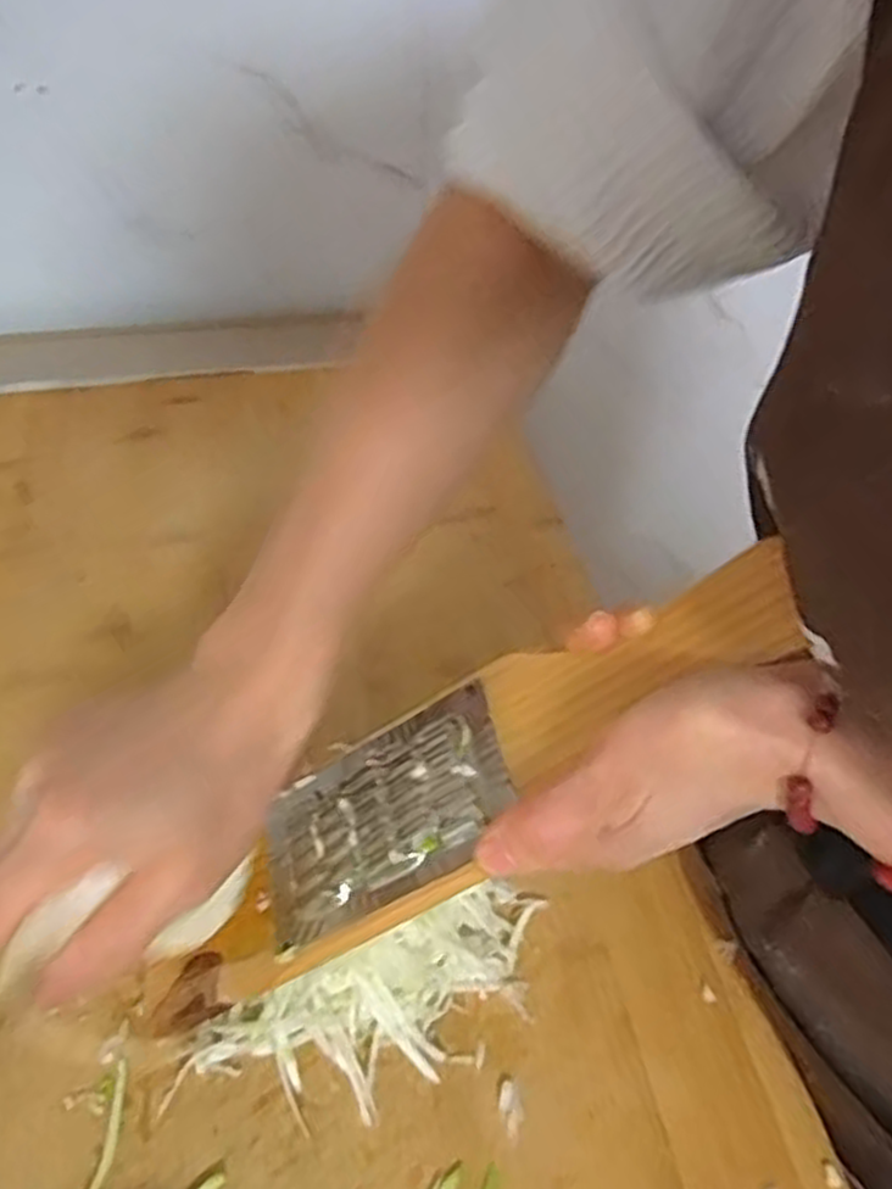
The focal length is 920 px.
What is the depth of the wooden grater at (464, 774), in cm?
31.7
